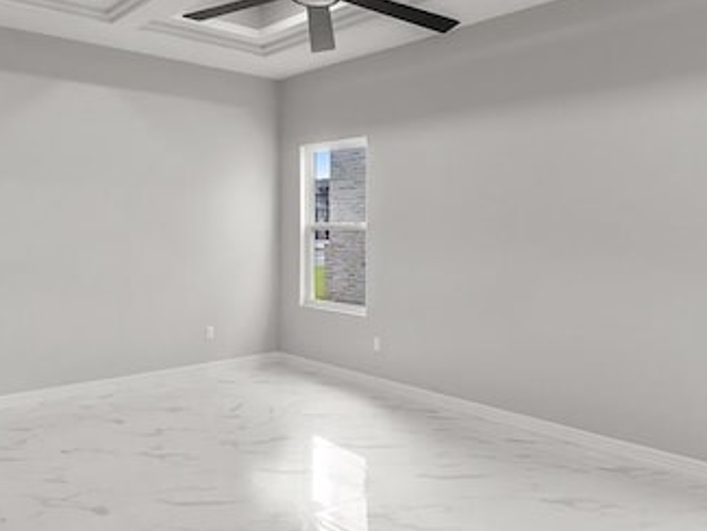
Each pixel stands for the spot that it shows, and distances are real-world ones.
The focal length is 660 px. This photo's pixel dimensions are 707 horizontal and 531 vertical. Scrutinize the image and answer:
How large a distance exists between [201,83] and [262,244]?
1592 millimetres

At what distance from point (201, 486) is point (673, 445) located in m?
2.58

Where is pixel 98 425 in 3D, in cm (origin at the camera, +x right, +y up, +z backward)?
(-169, -105, -436)

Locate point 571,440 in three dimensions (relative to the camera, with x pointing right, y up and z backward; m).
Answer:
(1.34, -1.07, -4.24)

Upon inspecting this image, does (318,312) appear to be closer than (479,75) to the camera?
No

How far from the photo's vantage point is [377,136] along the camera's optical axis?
17.7 ft

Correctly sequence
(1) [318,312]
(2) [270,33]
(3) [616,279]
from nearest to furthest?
(3) [616,279] → (2) [270,33] → (1) [318,312]

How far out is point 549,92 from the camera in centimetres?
428

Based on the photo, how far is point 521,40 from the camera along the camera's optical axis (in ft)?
14.4

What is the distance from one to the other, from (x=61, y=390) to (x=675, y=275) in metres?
4.25

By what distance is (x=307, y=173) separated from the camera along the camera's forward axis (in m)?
6.17

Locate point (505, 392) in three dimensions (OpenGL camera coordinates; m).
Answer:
(1.02, -0.85, -4.59)

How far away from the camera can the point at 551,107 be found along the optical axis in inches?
168

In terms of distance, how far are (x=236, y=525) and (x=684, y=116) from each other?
3161 millimetres

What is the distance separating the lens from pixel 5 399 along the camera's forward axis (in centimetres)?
466

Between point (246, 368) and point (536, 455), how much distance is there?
286cm

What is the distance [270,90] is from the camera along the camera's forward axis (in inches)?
245

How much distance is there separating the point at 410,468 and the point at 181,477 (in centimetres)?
124

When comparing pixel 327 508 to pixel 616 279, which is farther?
pixel 616 279

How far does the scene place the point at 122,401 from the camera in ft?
16.2

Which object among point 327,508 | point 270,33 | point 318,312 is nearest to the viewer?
point 327,508

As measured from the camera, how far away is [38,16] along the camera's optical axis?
429 cm
